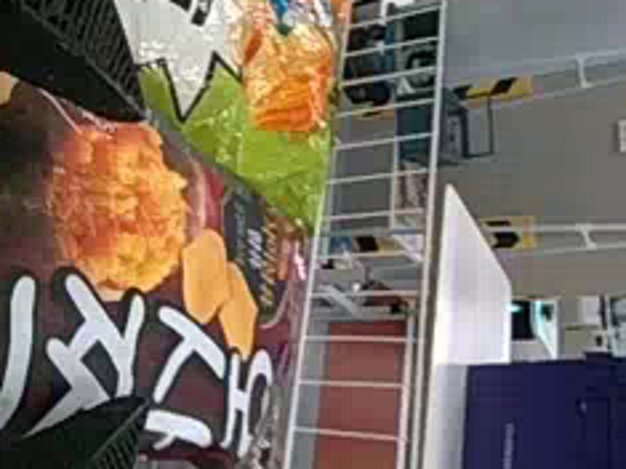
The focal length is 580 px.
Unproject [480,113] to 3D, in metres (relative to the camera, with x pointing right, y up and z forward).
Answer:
(0.581, 0.417, 1.956)

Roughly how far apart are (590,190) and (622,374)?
3.878 ft

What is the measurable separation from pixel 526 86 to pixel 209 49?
7.383 feet

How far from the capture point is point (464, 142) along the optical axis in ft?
6.426

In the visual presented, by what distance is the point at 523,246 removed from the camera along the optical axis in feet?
6.779

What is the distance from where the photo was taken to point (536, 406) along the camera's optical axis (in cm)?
104.0

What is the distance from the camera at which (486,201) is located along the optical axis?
220.7 centimetres

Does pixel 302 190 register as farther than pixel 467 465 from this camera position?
No

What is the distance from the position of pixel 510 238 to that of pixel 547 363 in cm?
110.2

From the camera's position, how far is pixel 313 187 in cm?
35.4

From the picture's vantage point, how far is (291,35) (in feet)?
1.054

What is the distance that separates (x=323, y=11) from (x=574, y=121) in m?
2.048

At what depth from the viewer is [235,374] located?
25.5cm

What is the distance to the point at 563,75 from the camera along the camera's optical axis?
2.233 metres

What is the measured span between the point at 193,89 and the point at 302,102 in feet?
0.238

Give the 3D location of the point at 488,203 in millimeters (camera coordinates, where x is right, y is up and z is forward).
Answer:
(687, 119, 2195)

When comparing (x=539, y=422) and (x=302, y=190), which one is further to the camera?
(x=539, y=422)

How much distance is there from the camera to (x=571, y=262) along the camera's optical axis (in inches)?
86.75

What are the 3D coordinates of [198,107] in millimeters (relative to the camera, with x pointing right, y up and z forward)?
(-55, 62, 292)

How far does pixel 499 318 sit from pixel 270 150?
4.020ft
